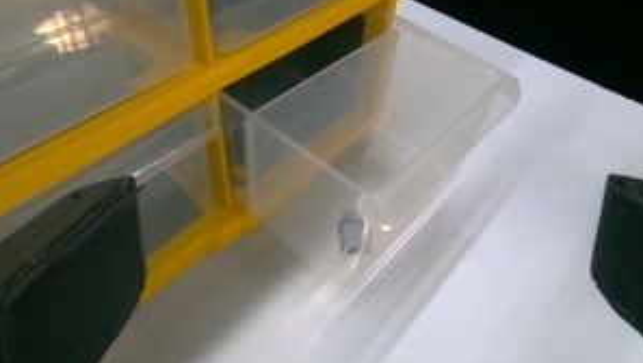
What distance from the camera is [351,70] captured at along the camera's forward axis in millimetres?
253

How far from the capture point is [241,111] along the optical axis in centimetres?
20.2

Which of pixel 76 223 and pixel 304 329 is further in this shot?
pixel 304 329

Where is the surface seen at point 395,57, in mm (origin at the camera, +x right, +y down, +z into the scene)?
(44, -74, 278)

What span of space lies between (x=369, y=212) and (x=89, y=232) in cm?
12.3

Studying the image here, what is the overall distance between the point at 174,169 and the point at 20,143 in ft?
0.24

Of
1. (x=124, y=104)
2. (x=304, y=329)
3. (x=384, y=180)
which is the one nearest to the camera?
(x=124, y=104)

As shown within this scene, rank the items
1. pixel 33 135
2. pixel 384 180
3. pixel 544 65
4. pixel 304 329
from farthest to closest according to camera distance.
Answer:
pixel 544 65, pixel 384 180, pixel 304 329, pixel 33 135

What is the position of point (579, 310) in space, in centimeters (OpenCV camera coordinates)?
(14.5, 7.3, 26.7)

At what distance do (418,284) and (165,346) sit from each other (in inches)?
5.51

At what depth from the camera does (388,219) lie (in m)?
0.18

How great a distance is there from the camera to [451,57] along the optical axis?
253 mm

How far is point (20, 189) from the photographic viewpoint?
154mm

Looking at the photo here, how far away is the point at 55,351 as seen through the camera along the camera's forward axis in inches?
2.53

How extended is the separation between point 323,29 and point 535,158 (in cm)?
19.9

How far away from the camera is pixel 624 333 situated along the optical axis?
260mm

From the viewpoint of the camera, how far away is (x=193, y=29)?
0.600 feet

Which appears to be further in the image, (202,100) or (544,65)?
(544,65)

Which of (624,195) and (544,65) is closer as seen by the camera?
(624,195)

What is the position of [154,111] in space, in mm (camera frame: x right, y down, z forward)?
(-65, -27, 181)

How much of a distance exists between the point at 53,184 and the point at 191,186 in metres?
0.08

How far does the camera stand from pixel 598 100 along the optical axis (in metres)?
0.40

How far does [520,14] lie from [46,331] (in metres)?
0.66
